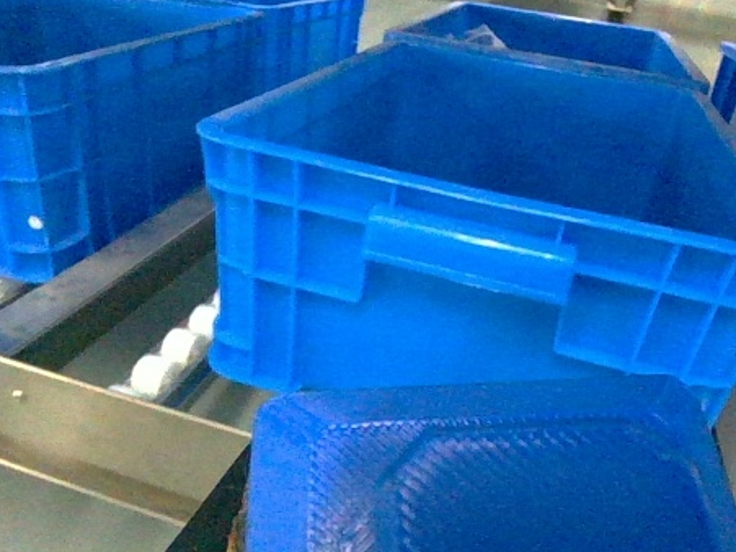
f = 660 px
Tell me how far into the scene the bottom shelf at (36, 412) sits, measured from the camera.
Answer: ~411 mm
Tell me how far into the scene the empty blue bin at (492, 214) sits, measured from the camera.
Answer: ~312 mm
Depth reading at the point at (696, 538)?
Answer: ~61 mm
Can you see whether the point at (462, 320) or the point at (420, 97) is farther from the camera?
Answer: The point at (420, 97)
